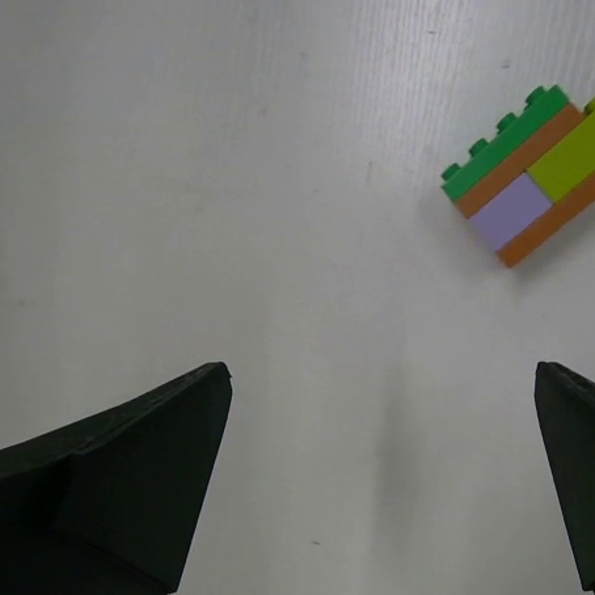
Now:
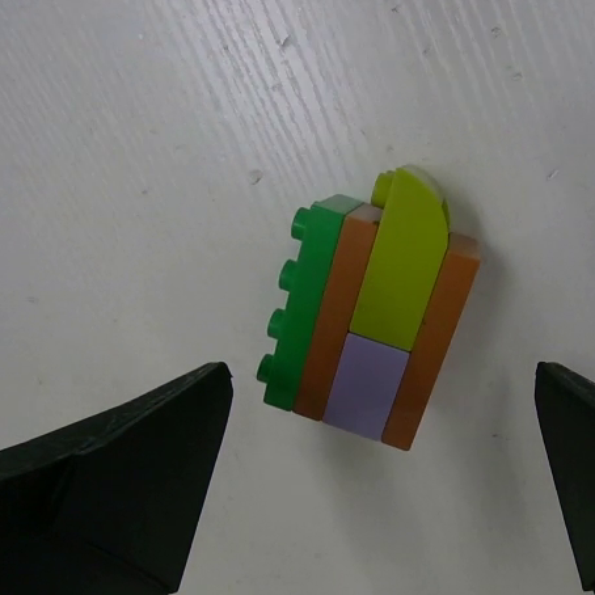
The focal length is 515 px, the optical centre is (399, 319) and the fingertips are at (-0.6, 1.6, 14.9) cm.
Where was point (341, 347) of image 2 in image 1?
[512, 179]
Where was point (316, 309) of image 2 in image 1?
[511, 150]
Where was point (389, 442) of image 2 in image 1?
[501, 256]
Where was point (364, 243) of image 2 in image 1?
[569, 124]
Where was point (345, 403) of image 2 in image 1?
[490, 216]
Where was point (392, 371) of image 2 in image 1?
[533, 211]
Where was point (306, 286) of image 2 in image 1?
[513, 134]
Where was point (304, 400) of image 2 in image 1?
[465, 200]
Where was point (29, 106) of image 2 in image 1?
out of view
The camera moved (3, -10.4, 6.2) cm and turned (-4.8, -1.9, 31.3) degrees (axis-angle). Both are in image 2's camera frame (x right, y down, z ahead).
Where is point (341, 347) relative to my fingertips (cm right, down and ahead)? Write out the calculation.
Same point in image 1: (512, 179)
Lens distortion: small
Without the rotation = (512, 179) rotated by (4.8, 1.9, -31.3) degrees = (428, 88)
Disparity in y = 88 - 347 = -259 px
Pixels from centre = 88 - 319 = -231 px
Depth = (focal length · move down - pixels from centre · move ahead) / disparity = (515 · (-10.4) - (-231) · 6.2) / (-259) = (-5356 - (-1432.2)) / (-259) = -3923.8 / (-259) = 15.1 cm
Right of the camera = (x - centre x) · depth / focal length = (341 - 399) · 15.1 / 515 = -1.7 cm
Down from the camera = (y - centre y) · depth / focal length = (347 - 319) · 15.1 / 515 = 0.8 cm
Offset = (right, down, depth) - fingertips = (-1.7, 0.8, 15.1) - (-0.6, 1.6, 14.9) = (-1.1, -0.8, 0.2) cm
Would closing now pinch that exact spot? maybe
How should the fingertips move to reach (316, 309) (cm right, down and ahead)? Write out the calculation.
Same point in image 1: (511, 150)
Lens distortion: small
Without the rotation = (511, 150) rotated by (4.8, 1.9, -31.3) degrees = (412, 62)
Disparity in y = 62 - 309 = -247 px
Pixels from centre = 62 - 319 = -257 px
Depth = (focal length · move down - pixels from centre · move ahead) / disparity = (515 · (-10.4) - (-257) · 6.2) / (-247) = (-5356 - (-1593.4)) / (-247) = -3762.6 / (-247) = 15.2 cm
Right of the camera = (x - centre x) · depth / focal length = (316 - 399) · 15.2 / 515 = -2.4 cm
Down from the camera = (y - centre y) · depth / focal length = (309 - 319) · 15.2 / 515 = -0.3 cm
Offset = (right, down, depth) - fingertips = (-2.4, -0.3, 15.2) - (-0.6, 1.6, 14.9) = (-1.8, -1.9, 0.3) cm
Would closing now pinch that exact spot? no
